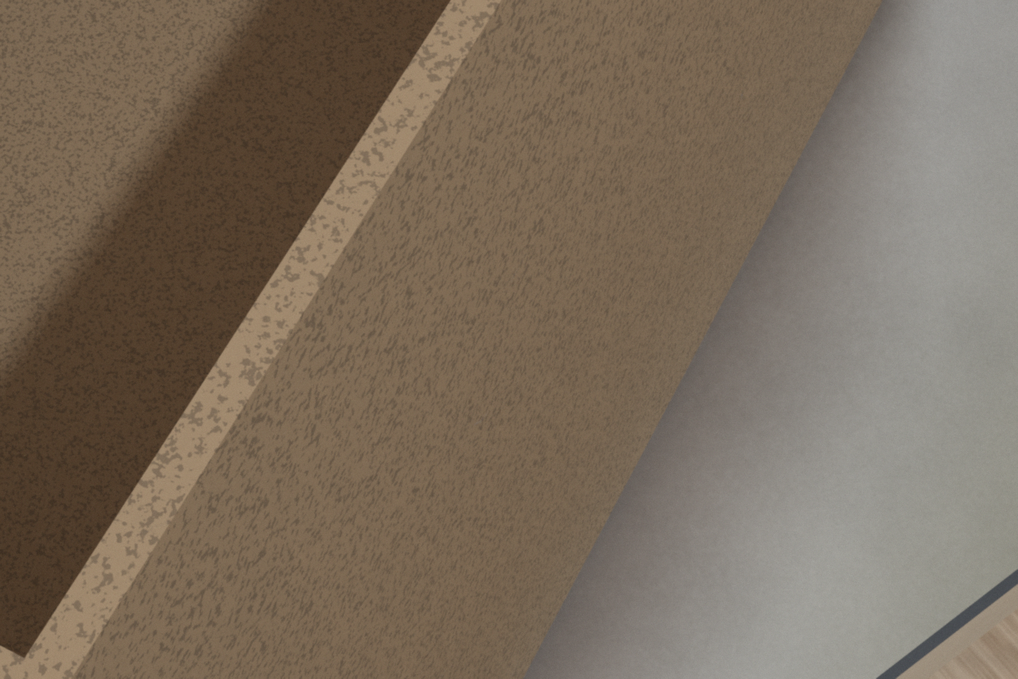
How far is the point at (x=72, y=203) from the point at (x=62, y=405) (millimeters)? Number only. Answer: 47
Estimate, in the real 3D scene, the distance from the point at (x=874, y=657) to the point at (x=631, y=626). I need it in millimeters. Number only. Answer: 46
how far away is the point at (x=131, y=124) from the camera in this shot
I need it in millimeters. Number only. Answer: 449
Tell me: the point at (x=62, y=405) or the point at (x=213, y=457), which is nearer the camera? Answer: point at (x=213, y=457)
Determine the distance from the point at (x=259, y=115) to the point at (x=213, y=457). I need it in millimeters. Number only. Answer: 282
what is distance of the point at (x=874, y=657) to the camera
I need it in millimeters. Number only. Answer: 397
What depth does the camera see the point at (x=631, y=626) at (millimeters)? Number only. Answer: 400
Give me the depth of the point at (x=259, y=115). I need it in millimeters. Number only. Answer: 450
